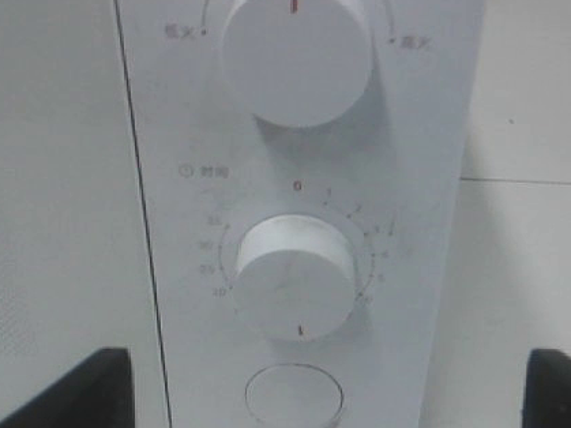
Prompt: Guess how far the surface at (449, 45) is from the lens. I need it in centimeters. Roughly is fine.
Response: 18 cm.

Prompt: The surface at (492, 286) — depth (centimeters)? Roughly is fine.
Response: 38 cm.

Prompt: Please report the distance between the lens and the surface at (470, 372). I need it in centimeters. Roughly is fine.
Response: 33 cm.

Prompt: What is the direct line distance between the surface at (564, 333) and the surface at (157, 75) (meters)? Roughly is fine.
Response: 0.26 m.

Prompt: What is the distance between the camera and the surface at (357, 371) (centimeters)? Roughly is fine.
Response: 24 cm.

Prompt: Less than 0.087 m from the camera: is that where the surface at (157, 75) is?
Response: No.

